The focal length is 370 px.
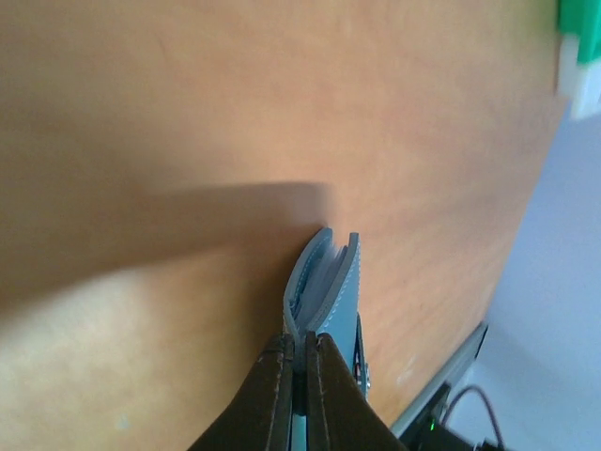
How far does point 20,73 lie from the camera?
66mm

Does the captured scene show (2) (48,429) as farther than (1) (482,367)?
No

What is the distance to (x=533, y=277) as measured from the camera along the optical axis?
0.623m

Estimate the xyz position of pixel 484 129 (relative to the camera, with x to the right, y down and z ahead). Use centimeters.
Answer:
(14.3, -7.2, 28.0)

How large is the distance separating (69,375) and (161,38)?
0.085 m

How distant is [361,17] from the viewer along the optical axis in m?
0.130

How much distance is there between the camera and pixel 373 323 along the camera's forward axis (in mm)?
243

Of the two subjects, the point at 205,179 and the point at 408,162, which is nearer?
the point at 205,179

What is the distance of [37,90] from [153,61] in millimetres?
24

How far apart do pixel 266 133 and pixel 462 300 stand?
40.9 cm

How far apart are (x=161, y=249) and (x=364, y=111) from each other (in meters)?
0.098

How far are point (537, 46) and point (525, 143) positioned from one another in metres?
0.127

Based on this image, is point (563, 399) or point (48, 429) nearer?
point (48, 429)

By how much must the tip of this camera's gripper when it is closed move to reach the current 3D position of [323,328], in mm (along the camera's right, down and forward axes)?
(6, -5, 3)

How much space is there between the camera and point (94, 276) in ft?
0.291

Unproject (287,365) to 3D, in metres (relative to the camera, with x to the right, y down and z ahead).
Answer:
(-0.002, 0.030, 0.077)

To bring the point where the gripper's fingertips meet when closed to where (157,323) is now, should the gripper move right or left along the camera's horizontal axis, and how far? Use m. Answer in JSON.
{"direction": "left", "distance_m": 0.042}

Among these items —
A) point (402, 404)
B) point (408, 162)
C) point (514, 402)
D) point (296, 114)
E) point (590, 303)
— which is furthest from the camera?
point (514, 402)

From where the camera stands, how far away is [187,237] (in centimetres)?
10.6

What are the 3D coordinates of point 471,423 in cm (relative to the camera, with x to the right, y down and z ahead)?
(35.9, 41.3, 75.0)

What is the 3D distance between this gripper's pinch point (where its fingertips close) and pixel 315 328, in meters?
0.007

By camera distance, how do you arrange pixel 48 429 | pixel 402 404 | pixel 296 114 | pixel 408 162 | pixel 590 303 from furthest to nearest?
pixel 590 303, pixel 402 404, pixel 408 162, pixel 296 114, pixel 48 429

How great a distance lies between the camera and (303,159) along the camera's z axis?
0.435 ft

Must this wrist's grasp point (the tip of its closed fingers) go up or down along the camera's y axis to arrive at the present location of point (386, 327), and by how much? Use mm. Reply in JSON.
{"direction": "down", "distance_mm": 42}

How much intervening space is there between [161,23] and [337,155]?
8.3 centimetres

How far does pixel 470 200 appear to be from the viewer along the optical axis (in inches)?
12.64

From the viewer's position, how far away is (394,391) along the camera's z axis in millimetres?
348
